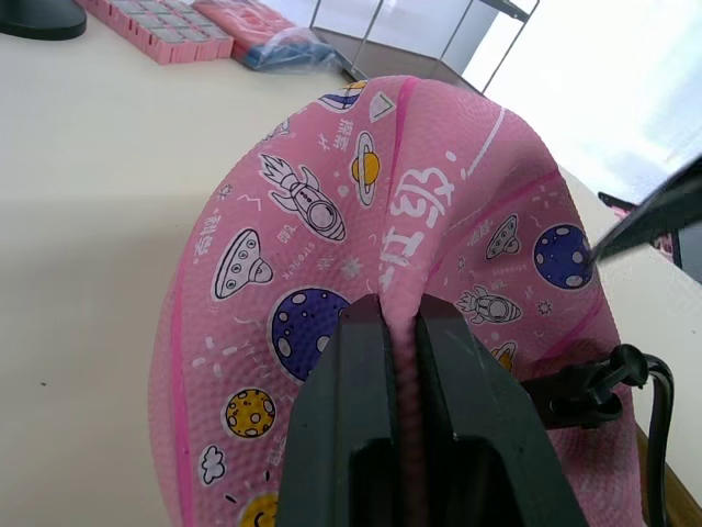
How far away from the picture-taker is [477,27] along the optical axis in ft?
2.73

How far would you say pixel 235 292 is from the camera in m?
0.11

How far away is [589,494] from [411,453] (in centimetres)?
8.8

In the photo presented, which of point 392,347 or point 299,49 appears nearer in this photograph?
point 392,347

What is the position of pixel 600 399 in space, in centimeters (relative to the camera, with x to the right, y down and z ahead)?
(6.9, 3.7, 11.8)

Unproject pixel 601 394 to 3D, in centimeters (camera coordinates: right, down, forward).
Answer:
(6.9, 3.6, 11.8)

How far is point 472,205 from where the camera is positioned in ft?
0.38

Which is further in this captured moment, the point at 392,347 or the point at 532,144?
the point at 532,144

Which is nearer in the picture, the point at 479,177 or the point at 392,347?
the point at 392,347

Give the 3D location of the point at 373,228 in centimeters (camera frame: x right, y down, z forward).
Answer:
(0.6, -0.9, 11.5)

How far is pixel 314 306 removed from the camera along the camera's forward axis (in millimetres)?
112

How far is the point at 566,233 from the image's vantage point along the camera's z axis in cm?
13.8

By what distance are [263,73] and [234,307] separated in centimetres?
43.0

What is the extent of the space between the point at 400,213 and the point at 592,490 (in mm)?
101

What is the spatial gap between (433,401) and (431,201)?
0.04 metres

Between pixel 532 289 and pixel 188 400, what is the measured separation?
10.8cm

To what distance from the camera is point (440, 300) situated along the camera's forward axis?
85mm

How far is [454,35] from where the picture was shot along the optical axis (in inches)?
31.73

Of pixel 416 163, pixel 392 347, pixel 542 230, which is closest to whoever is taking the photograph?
pixel 392 347

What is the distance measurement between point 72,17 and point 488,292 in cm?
41.0

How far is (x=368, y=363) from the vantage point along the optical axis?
6.8cm

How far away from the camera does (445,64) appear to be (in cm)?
83.8

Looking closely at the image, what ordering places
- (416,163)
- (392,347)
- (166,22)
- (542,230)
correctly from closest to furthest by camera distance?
(392,347) → (416,163) → (542,230) → (166,22)
